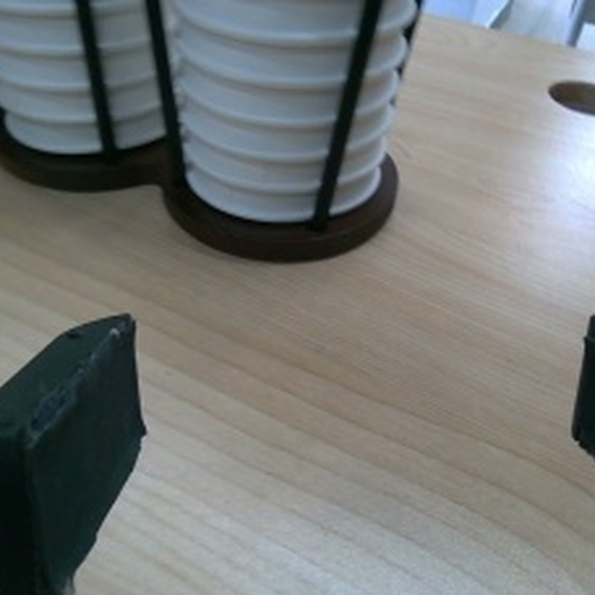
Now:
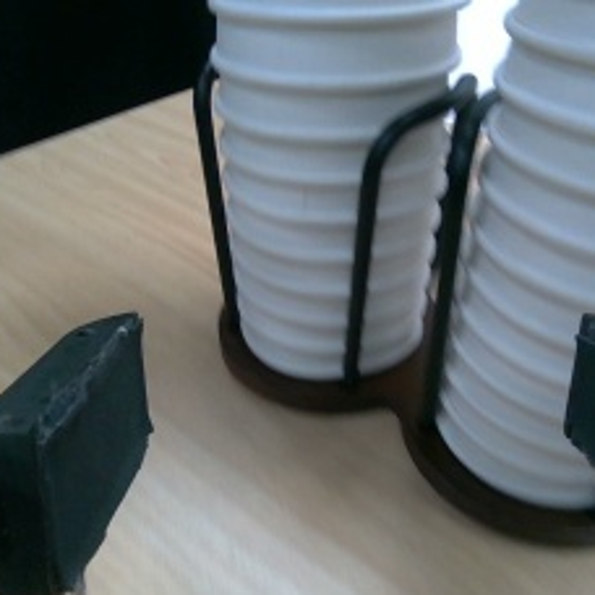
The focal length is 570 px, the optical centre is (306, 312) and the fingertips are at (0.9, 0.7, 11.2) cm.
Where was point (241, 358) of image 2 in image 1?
[9, 149]
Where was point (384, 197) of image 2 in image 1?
out of view
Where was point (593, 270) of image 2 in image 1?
out of view
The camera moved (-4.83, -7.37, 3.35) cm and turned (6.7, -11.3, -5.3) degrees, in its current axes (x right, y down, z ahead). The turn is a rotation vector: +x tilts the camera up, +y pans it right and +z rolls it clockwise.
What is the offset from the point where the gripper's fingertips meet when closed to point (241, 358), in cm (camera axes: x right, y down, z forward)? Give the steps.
Match in image 1: (9, 149)
Lens distortion: small
Corrected for the turn = (9, 149) rotated by (-6.7, 11.3, 5.3) degrees = (157, 209)
Disparity in y = 209 - 358 = -149 px
Pixels from centre = 209 - 312 = -103 px
Depth = (focal length * move down - pixels from centre * move ahead) / disparity = (570 * (-7.37) - (-103) * 3.35) / (-149) = (-4200.9 - (-345.05)) / (-149) = -3855.85 / (-149) = 25.9 cm
Right of the camera = (x - centre x) * depth / focal length = (241 - 306) * 25.9 / 570 = -3.0 cm
Down from the camera = (y - centre y) * depth / focal length = (358 - 312) * 25.9 / 570 = 2.1 cm
From the fingertips = (right, down, depth) - fingertips = (-3.0, 2.1, 25.9) - (0.9, 0.7, 11.2) = (-3.9, 1.4, 14.7) cm
Between the fingers? no
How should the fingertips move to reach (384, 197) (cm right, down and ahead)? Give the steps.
Match in image 1: out of view, so can't triangulate
Depth by eye ~ 19.0 cm
Right of the camera = (x - centre x) * depth / focal length = (384 - 306) * 19.0 / 570 = 2.6 cm
Down from the camera = (y - centre y) * depth / focal length = (197 - 312) * 19.0 / 570 = -3.8 cm
From the fingertips = (right, down, depth) - fingertips = (2.6, -3.8, 19.0) - (0.9, 0.7, 11.2) = (1.7, -4.5, 7.8) cm
Between the fingers? no
